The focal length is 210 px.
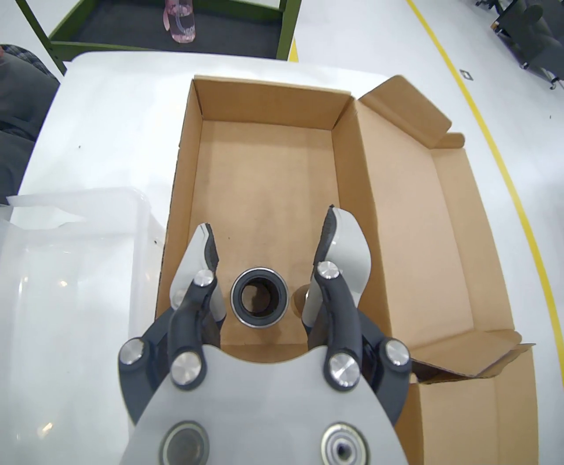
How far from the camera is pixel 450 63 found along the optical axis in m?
1.563

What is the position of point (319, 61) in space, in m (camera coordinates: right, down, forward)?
(0.283, -1.018, 1.265)

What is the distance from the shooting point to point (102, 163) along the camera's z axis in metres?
0.281

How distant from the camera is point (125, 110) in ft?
1.015

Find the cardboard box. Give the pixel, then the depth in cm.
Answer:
(265, 176), 29.8 cm

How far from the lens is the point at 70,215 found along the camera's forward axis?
191mm

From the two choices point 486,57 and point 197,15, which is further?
point 486,57

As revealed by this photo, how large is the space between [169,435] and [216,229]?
232 millimetres

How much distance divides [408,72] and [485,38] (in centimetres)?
173.2

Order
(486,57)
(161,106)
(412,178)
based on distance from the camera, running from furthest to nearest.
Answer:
1. (486,57)
2. (161,106)
3. (412,178)

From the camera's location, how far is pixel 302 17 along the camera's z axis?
4.622 feet

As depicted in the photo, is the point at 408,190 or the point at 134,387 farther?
the point at 408,190

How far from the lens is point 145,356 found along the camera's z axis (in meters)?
0.068

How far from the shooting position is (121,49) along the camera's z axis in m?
0.509

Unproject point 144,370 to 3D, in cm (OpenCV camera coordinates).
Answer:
(-4.1, 4.6, 6.4)

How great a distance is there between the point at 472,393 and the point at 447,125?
382 millimetres

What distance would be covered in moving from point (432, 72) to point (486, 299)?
6.255 ft

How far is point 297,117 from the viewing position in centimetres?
31.5
